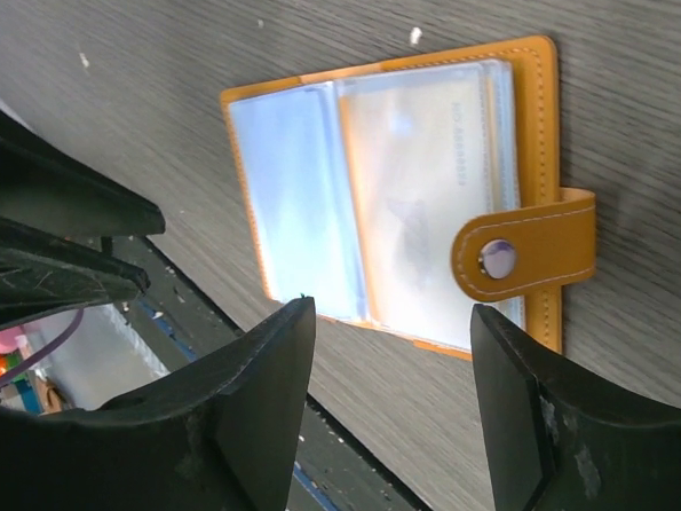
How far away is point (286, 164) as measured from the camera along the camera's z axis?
209 millimetres

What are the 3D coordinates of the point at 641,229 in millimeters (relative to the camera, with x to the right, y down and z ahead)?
(80, -7, 122)

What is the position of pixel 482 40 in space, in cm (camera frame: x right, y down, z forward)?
(4.1, -6.2, 14.0)

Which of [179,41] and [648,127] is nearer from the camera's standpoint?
[648,127]

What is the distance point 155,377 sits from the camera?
0.442 metres

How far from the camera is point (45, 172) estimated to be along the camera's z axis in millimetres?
188

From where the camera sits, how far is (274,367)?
0.106 metres

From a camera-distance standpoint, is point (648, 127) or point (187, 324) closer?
point (648, 127)

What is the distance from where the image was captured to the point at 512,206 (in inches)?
5.47

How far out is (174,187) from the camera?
12.25 inches

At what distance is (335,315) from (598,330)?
0.362ft

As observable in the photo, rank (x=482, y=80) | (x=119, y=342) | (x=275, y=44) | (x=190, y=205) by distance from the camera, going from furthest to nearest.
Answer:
(x=119, y=342) > (x=190, y=205) > (x=275, y=44) > (x=482, y=80)

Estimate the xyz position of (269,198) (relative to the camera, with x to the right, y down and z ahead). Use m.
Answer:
(-0.031, -0.025, 0.227)

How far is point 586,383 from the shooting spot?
81 mm

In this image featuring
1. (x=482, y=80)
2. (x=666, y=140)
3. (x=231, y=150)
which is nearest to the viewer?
(x=666, y=140)

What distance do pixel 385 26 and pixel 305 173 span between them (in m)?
0.064

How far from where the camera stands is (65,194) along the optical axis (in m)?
0.195

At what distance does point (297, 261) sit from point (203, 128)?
96mm

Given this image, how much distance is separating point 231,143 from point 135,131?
0.115 m

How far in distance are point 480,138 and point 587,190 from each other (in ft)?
0.110

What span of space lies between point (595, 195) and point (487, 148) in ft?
0.108

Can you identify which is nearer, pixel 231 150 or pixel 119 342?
pixel 231 150

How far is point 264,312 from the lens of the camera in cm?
28.1
